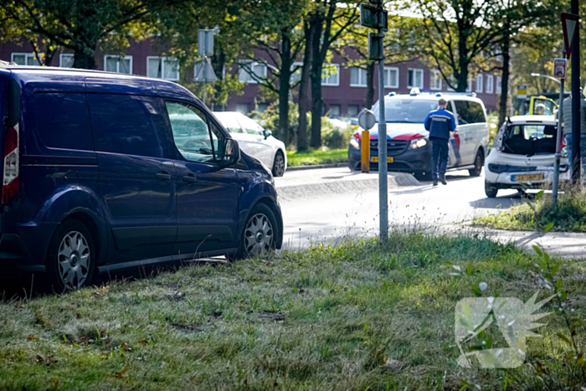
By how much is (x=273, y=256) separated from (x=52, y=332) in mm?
3602

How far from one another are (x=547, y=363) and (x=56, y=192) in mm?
3907

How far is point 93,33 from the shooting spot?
22688 mm

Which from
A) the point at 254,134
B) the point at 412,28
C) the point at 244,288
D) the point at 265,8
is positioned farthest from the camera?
the point at 412,28

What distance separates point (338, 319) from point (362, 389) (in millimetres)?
1479

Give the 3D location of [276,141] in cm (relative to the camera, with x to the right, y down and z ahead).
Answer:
(-41, -135, 2125)

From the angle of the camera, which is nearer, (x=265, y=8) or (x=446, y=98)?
(x=446, y=98)

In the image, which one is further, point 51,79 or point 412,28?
point 412,28

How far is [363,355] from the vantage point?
4742mm

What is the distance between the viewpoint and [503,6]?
41.6 metres

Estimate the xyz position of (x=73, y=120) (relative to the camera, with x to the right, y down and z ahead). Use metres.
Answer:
(-1.79, -0.61, 6.88)

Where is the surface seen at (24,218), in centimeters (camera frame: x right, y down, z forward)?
(-203, 18, 637)

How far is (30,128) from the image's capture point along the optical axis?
6.48 m

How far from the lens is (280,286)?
6.92 m

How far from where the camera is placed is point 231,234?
847 cm

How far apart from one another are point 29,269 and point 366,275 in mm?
2836

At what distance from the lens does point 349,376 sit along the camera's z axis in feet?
14.0

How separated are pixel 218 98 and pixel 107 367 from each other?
3807cm

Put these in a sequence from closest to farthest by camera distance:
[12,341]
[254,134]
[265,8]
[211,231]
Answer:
[12,341], [211,231], [254,134], [265,8]

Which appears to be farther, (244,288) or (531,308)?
(244,288)

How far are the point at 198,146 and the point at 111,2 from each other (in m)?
15.9

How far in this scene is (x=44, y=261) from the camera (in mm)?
6469

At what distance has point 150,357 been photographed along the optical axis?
4590 mm
